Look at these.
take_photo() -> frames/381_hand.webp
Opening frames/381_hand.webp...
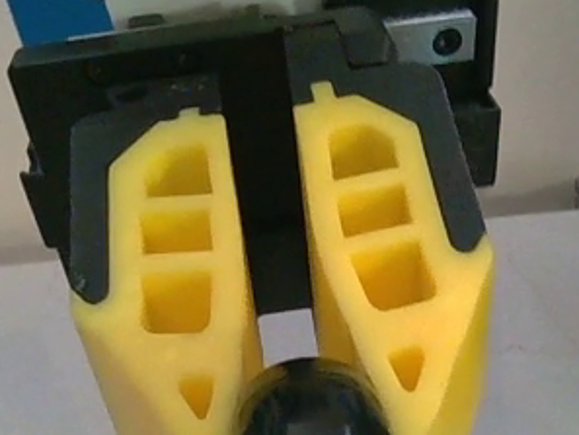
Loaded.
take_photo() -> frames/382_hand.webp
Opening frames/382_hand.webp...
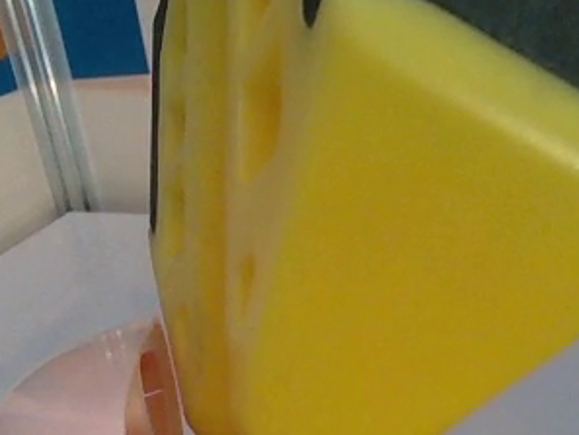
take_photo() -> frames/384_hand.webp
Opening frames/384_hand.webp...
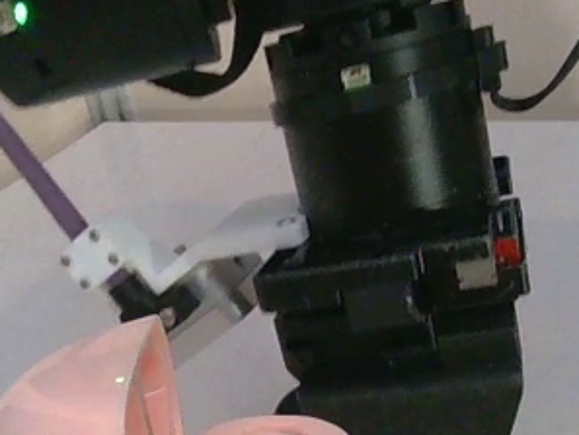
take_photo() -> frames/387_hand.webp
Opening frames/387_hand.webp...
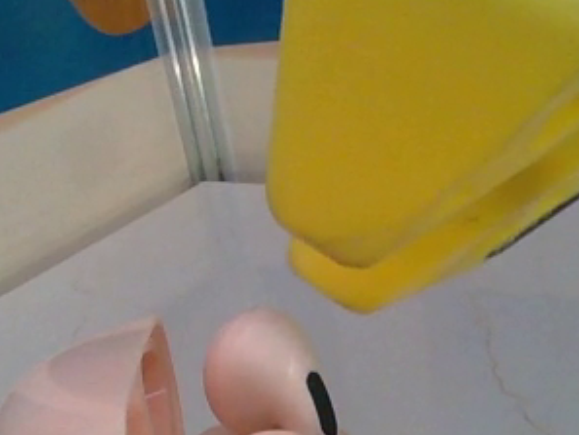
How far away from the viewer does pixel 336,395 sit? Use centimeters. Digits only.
40.5
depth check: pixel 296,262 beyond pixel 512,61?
Yes.
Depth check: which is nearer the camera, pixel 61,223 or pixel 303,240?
pixel 303,240
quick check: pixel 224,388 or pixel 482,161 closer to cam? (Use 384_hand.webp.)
pixel 482,161
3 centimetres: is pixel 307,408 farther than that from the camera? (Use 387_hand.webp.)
Yes.
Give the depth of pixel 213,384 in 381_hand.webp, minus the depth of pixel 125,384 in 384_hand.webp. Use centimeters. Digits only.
3.8
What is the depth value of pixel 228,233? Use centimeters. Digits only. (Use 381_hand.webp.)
11.6
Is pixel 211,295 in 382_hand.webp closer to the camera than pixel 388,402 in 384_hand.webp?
Yes.
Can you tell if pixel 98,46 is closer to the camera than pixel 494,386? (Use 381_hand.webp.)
Yes.
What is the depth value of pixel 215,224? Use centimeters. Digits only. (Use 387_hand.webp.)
68.6
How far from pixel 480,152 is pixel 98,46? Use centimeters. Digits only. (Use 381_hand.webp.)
8.0
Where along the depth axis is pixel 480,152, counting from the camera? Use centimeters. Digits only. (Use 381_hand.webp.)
16.6
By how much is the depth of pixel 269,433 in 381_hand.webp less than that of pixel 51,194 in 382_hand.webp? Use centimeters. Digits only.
76.2
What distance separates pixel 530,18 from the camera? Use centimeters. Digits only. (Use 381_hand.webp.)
66.1
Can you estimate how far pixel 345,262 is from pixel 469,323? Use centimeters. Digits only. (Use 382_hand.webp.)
1.0
